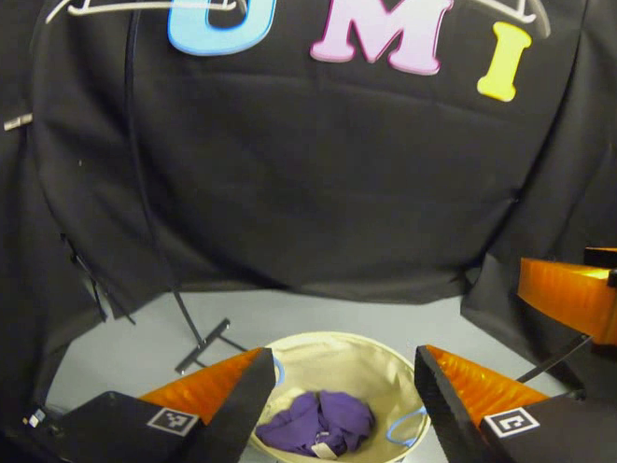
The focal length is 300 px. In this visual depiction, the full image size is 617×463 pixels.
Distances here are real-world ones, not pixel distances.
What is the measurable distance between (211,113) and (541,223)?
1225 millimetres

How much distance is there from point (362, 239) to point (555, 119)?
902 millimetres

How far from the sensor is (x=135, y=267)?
100.6 cm

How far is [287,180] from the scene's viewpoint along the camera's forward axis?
0.85 m

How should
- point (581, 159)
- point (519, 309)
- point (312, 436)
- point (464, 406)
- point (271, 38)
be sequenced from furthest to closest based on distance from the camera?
point (519, 309) → point (581, 159) → point (271, 38) → point (312, 436) → point (464, 406)

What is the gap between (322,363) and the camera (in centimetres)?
66.6

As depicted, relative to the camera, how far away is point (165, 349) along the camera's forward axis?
37.77 inches

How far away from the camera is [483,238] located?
111.3 cm

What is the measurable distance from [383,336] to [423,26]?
1.19m

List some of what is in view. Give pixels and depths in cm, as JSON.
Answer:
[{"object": "cream laundry hamper", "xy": [346, 359], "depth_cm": 65.2}, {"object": "grey floor", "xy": [141, 337], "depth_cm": 98.7}, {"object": "purple clothes", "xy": [318, 423], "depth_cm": 51.3}]

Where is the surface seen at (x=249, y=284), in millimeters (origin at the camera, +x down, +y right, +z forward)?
(242, -240, 1176)

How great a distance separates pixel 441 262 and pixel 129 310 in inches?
53.15

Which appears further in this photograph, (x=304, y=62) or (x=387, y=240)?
(x=387, y=240)

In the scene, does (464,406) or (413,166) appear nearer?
(464,406)

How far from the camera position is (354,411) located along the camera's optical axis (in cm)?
53.0

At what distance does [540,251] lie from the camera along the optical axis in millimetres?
931

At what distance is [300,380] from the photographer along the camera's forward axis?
2.137 ft

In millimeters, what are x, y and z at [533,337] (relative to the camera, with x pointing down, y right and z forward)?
(543, 938, 938)
